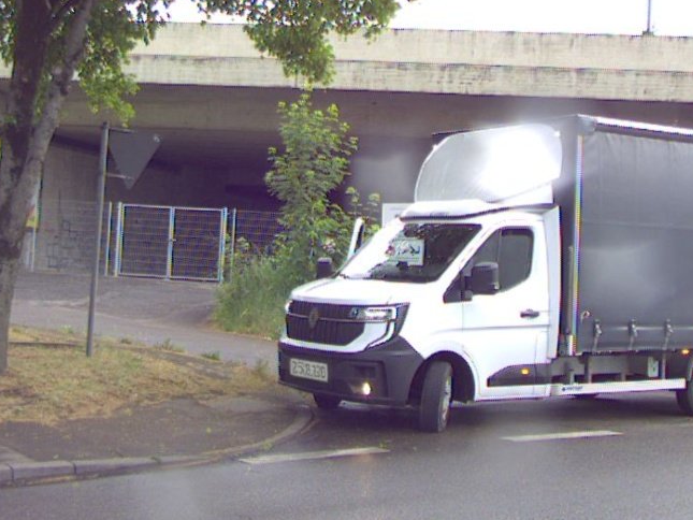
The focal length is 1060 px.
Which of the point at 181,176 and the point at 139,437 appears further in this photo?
the point at 181,176

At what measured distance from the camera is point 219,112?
3309cm

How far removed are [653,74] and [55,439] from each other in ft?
83.0

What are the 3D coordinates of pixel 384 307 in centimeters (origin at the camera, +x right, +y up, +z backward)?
(34, -46, -1059)

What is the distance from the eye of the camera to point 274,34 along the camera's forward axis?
15.4 metres

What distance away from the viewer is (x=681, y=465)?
8.95 m

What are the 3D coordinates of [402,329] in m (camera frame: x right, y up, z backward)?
(0.52, -0.66, -10.64)

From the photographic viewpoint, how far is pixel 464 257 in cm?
1103

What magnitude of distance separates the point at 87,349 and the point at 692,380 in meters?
7.27

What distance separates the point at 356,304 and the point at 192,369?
8.75 feet

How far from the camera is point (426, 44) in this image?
30551 millimetres

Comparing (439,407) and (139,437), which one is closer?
(139,437)

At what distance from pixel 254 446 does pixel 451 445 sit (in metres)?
2.67

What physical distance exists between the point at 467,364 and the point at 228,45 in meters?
21.1

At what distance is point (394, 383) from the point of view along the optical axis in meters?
10.6

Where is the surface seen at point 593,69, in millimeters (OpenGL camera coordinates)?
(6687, 5055, -30554)

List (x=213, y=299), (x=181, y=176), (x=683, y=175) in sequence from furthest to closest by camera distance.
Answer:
1. (x=181, y=176)
2. (x=213, y=299)
3. (x=683, y=175)

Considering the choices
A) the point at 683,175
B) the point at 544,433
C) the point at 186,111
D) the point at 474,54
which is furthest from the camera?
the point at 186,111

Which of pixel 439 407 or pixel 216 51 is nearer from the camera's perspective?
pixel 439 407

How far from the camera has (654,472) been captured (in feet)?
28.1

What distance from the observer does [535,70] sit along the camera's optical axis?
30.5 metres

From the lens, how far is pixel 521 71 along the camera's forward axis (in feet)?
100

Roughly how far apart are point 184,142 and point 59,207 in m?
5.51
